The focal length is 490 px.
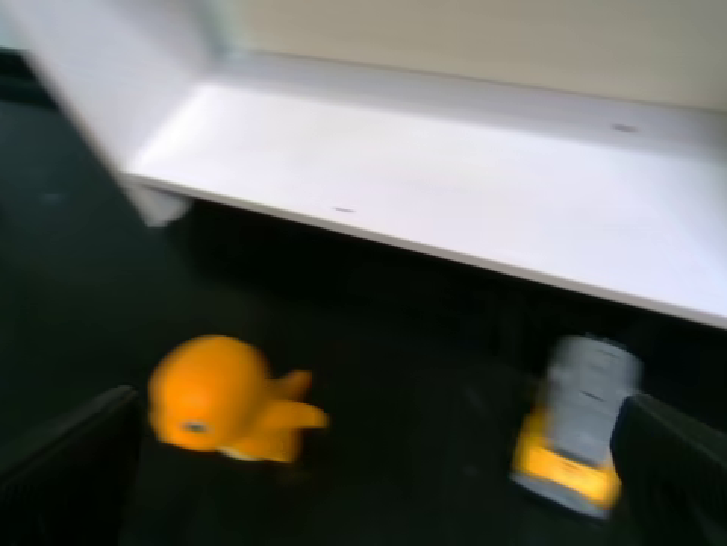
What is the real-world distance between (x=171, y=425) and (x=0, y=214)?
46.7cm

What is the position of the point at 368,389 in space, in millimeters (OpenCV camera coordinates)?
(4, 94, 399)

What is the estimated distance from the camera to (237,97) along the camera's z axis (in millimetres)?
488

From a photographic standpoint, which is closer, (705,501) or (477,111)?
(705,501)

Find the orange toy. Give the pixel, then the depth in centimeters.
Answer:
(232, 398), 28.2 centimeters

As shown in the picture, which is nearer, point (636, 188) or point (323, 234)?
point (636, 188)

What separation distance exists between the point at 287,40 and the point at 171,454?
40.9 cm

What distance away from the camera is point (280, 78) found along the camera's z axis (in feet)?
1.631

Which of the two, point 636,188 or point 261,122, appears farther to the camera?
point 261,122

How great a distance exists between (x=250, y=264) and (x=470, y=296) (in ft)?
0.701

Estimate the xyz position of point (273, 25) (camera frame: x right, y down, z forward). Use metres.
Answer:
(-0.091, -0.251, 0.494)

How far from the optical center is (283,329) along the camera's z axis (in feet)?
1.439

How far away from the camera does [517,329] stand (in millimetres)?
413

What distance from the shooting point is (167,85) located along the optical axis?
475 mm

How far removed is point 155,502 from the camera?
364 mm

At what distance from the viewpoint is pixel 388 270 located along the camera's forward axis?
0.462m

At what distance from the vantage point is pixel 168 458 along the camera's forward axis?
382mm

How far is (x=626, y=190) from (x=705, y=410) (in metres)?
0.169
